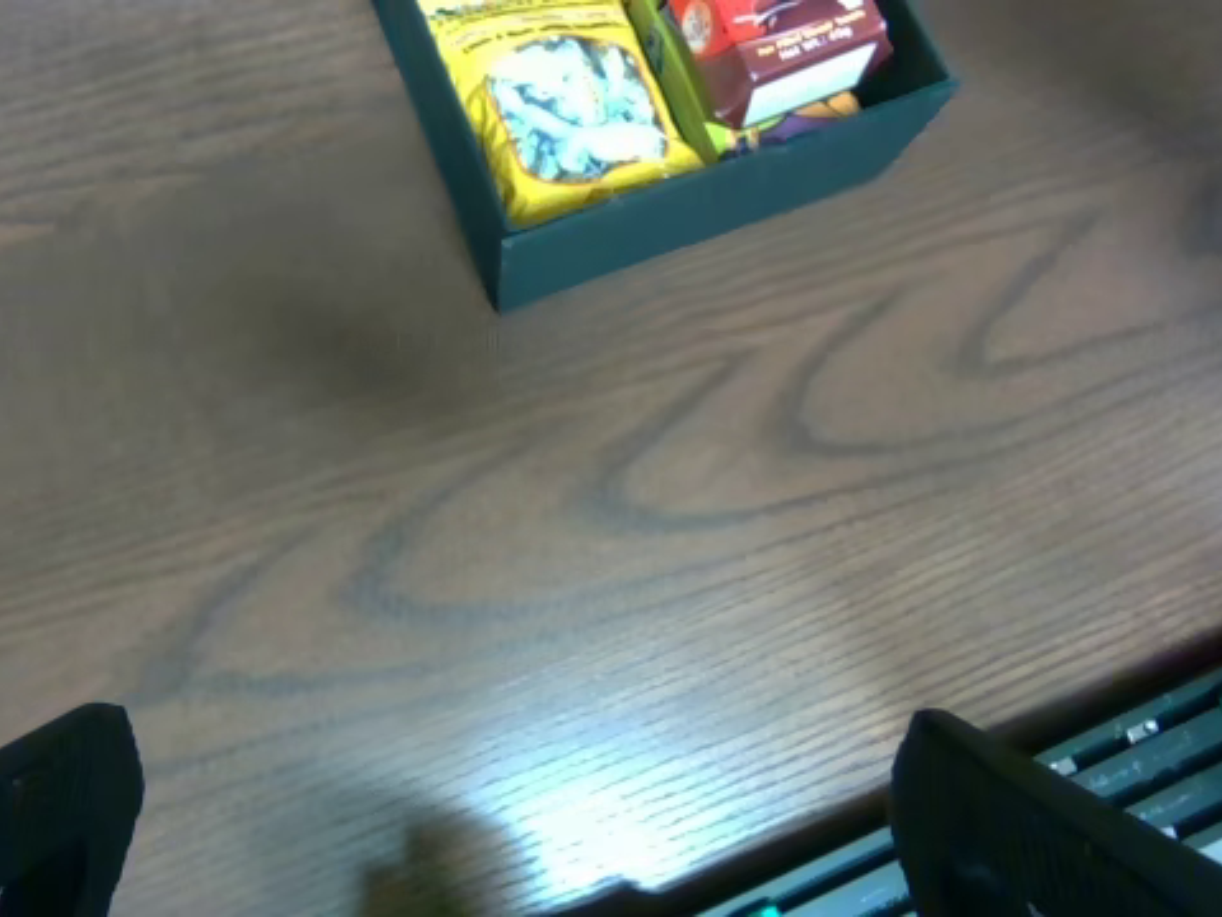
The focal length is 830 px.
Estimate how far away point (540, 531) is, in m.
0.371
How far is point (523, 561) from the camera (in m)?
0.368
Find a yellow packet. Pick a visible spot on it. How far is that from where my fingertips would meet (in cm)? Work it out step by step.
Where the fingertips would meet: pixel (500, 754), depth ≈ 9.5 cm
Yellow packet: pixel (543, 54), depth ≈ 37.4 cm
Ahead = object depth - fingertip depth = 37.4 - 9.5 = 27.9 cm
Right of the fingertips ≈ 1.7 cm
Down from the fingertips ≈ -21.8 cm
Total distance = sqrt(ahead^2 + right^2 + down^2) = sqrt(27.9^2 + 1.7^2 + (-21.8)^2) = 35.4 cm
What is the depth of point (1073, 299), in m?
0.398
